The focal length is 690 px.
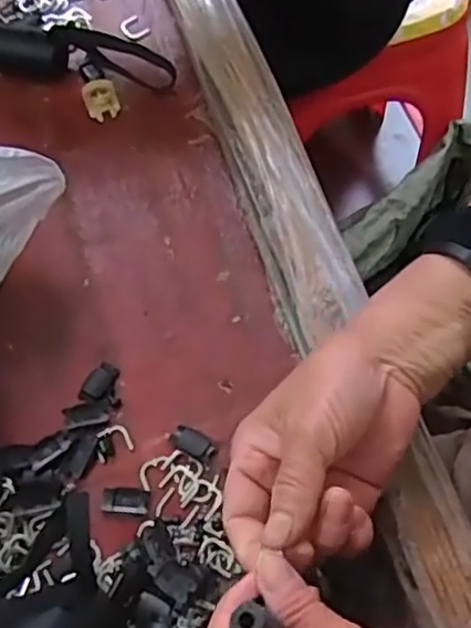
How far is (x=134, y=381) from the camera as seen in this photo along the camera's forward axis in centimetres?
39.1

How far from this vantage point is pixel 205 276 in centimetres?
42.1

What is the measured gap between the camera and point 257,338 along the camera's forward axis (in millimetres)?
400

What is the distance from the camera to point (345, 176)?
1.325m

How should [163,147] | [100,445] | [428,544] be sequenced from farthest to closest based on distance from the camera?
[163,147] → [100,445] → [428,544]

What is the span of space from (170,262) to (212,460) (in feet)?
0.418

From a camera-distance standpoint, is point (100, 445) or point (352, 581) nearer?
point (352, 581)

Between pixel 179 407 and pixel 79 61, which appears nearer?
pixel 179 407

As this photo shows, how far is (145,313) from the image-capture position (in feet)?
1.344

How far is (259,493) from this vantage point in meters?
0.302

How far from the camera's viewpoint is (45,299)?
41.4 centimetres

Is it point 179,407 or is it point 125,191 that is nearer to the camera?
point 179,407

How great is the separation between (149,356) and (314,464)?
0.146 meters

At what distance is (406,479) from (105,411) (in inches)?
6.49

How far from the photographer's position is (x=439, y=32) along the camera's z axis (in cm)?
78.2

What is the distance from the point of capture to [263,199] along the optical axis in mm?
420

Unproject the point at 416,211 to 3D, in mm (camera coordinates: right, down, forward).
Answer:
(210, -118, 796)

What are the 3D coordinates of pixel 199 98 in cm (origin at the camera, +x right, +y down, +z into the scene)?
(-2.4, -14.7, 47.6)

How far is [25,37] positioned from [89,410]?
0.839 ft

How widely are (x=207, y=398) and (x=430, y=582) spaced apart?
14.9 centimetres

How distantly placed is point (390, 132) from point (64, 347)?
1030 millimetres

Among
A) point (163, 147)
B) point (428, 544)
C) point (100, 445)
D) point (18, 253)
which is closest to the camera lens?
point (428, 544)

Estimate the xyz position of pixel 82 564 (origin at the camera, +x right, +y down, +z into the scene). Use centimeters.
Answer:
(-6.7, 11.0, 30.3)
